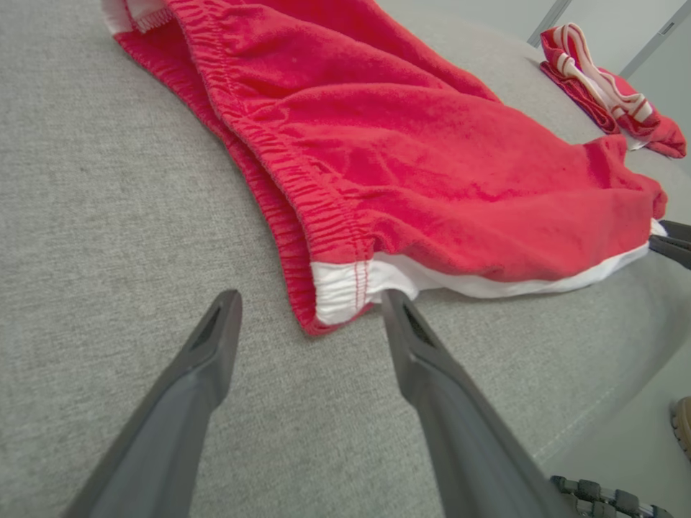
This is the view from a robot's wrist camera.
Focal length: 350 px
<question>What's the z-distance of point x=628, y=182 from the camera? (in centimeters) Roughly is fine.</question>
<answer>~26 centimeters</answer>
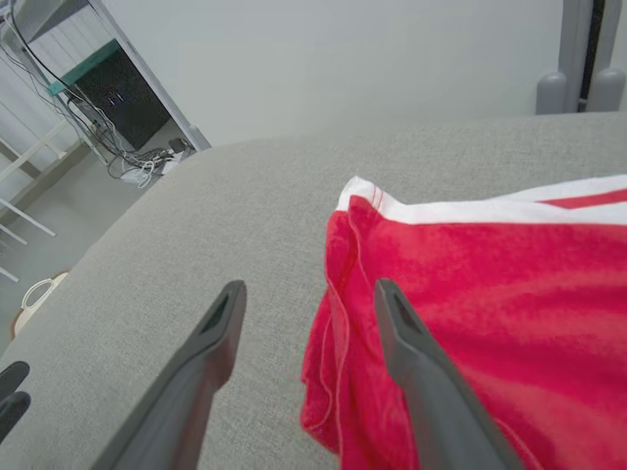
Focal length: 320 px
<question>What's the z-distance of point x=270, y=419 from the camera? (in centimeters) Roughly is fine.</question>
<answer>~20 centimeters</answer>
